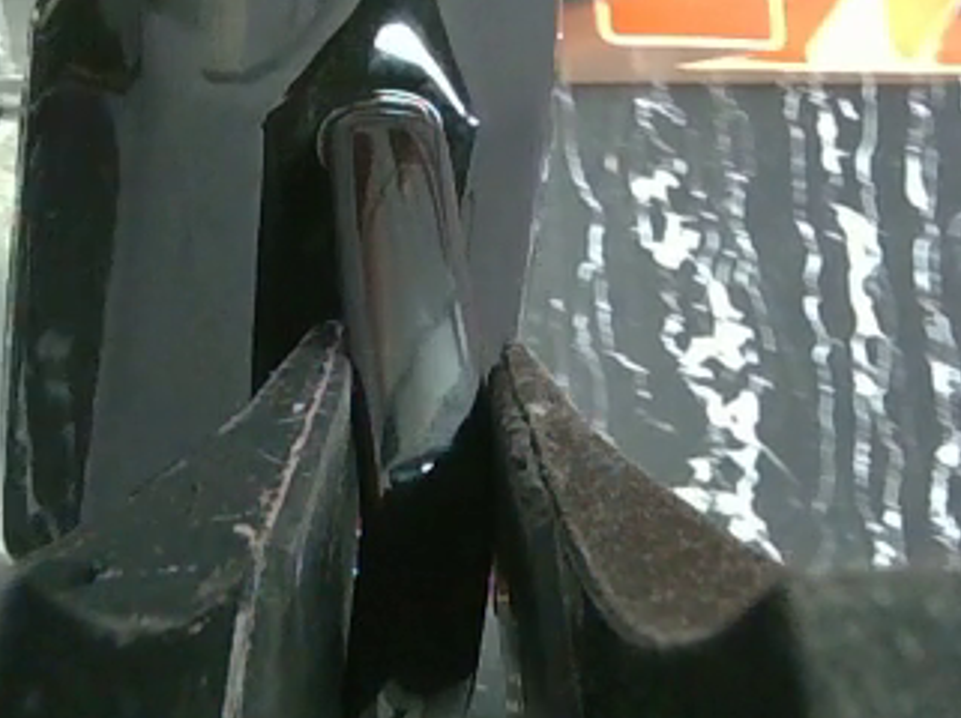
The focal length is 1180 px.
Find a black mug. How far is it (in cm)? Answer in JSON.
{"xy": [294, 22], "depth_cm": 13.9}
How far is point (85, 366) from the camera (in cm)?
15.7
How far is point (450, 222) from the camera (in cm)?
13.2
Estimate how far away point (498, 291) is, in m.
0.151
